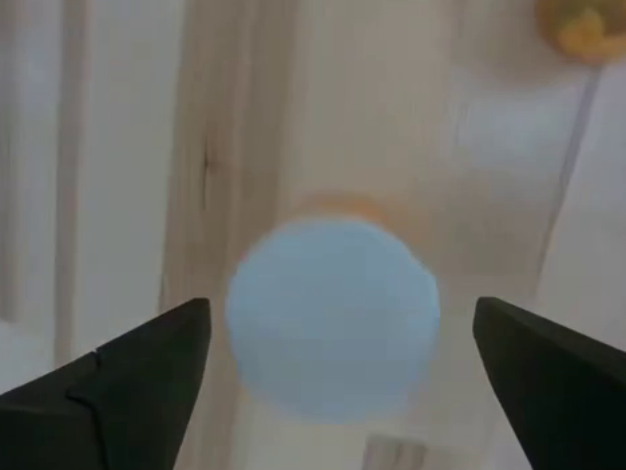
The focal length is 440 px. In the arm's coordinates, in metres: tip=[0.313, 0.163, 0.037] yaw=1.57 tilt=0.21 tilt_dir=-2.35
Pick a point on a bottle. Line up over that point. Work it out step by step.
Bottle: pixel (599, 28)
Going straight down, the gripper lands at: (344, 312)
Gap right in the image ~ 0.069 m
Gap up in the image ~ 0.074 m
Image right, in the arm's axes = (cos(yaw), sin(yaw)) = (cos(1.57), sin(1.57)) = (0.001, 1.000)
Image up, in the arm's axes = (-sin(yaw), cos(yaw)) = (-1.000, 0.001)
Move = gap right * image right + gap up * image up = 0.069 * (0.001, 1.000) + 0.074 * (-1.000, 0.001) = (-0.074, 0.069) m
Target = tip + move = (0.313, 0.163) + (-0.074, 0.069) = (0.239, 0.232) m
Length of the move = sqrt((-0.074)**2 + 0.069**2) = 0.101 m
Lined up before the move (within 0.02 m)? 0.101 >= 0.02, so no
